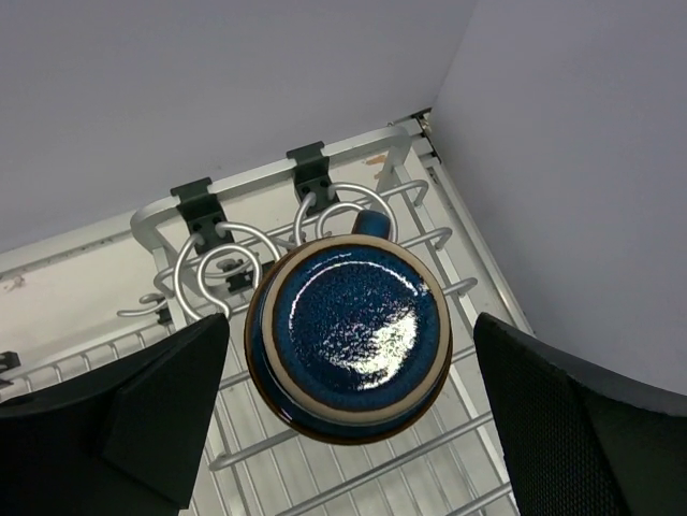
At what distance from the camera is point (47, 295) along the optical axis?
1.367 ft

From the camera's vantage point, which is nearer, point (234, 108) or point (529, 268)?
point (234, 108)

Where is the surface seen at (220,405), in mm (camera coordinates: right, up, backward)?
(-125, -134, -401)

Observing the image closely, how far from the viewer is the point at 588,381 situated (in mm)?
83

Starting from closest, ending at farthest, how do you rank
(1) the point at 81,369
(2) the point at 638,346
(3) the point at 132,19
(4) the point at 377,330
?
(4) the point at 377,330
(3) the point at 132,19
(2) the point at 638,346
(1) the point at 81,369

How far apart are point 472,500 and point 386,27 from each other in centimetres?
44.6

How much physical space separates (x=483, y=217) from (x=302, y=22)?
0.309m

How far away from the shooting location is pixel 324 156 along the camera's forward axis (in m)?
0.212

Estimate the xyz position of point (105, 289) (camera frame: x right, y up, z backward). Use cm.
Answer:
(-25.0, -2.5, -42.4)

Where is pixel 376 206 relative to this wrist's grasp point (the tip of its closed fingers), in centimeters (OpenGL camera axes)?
(1.4, 4.7, -6.4)

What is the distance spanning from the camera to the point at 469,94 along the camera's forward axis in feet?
1.524

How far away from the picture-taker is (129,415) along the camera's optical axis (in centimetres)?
8.4

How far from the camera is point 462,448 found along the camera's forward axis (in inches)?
16.26

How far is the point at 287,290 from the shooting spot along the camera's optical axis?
0.394 ft

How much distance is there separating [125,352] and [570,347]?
17.97 inches

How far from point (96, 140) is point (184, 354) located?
324 millimetres

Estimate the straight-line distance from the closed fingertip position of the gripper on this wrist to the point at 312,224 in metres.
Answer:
0.078

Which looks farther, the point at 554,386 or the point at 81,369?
the point at 81,369

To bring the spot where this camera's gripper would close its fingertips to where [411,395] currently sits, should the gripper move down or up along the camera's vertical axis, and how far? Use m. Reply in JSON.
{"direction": "down", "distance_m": 0.018}

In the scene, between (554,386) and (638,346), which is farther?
(638,346)

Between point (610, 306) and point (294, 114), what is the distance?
356mm

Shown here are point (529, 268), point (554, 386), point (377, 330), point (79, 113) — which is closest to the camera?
point (554, 386)

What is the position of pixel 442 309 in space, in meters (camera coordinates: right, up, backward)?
(0.026, -0.013, -0.123)

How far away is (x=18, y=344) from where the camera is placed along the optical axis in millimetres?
400

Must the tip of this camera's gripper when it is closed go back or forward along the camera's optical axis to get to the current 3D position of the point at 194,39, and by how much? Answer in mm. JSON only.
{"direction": "forward", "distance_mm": 156}

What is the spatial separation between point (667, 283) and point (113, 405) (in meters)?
0.374

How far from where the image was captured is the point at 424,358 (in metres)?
0.118
